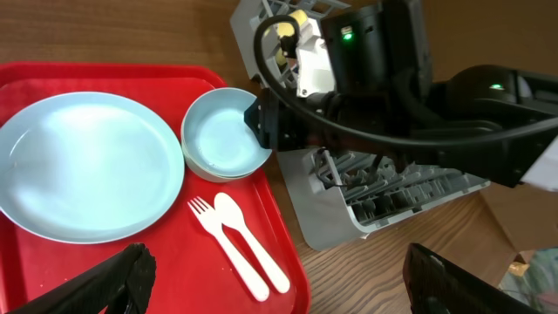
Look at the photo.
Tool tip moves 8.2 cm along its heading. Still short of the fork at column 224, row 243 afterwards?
yes
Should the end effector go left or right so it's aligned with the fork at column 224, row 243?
Pretty sure it's left.
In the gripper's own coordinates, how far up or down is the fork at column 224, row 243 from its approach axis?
Move the gripper 18.5 cm down.
